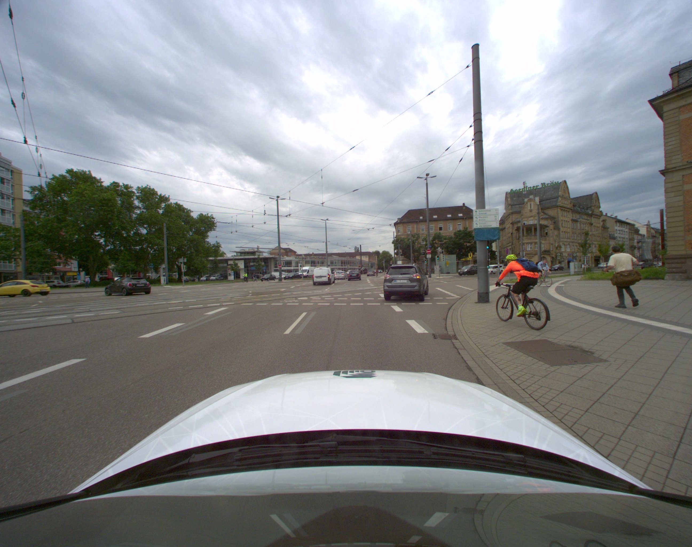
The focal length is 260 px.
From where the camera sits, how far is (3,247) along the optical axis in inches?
1449

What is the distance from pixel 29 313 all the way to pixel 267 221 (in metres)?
13.8

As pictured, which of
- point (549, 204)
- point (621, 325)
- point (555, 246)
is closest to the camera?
point (621, 325)

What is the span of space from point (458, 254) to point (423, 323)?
217ft

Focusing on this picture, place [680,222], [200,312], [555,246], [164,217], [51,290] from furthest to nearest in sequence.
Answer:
[555,246] → [164,217] → [51,290] → [680,222] → [200,312]

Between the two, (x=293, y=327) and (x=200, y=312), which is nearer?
(x=293, y=327)

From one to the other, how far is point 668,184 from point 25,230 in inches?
2877

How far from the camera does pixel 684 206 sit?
1503 centimetres

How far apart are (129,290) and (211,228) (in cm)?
5167

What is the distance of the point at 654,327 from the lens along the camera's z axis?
5.31m

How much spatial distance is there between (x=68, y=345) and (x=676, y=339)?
457 inches

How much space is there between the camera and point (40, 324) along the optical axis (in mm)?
7521

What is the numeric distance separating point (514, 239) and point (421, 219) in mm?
29683

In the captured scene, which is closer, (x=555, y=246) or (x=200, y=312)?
(x=200, y=312)

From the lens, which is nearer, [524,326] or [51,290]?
[524,326]

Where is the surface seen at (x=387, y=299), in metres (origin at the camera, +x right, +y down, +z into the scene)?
(1.62, 1.21, 11.52)

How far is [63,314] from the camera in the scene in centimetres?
958

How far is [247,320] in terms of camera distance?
7.75 m

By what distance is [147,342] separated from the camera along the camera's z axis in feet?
18.2

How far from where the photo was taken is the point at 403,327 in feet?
21.6

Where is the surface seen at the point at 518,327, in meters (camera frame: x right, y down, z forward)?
(3.93, 1.28, 6.09)

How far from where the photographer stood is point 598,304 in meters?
8.19

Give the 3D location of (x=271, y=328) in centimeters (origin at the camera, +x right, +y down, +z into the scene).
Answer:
(-205, 143, 668)
